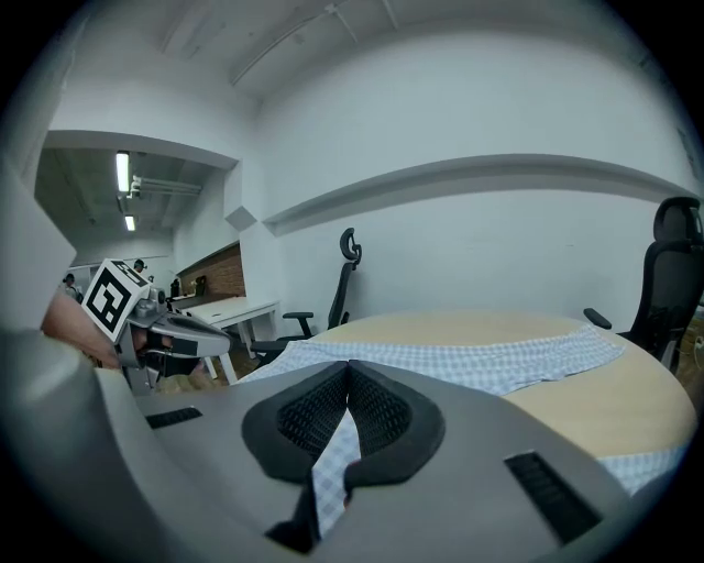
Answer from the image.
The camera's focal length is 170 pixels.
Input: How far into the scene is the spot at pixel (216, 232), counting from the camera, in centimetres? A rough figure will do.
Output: 202 cm
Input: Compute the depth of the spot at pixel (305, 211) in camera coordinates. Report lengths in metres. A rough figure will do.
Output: 1.33 m
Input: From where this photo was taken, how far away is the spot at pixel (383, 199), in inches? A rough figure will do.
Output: 41 in
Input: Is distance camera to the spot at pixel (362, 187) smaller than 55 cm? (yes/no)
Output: no
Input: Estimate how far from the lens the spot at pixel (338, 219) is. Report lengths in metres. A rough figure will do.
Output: 1.21 m
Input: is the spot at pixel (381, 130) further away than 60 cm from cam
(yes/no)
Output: yes
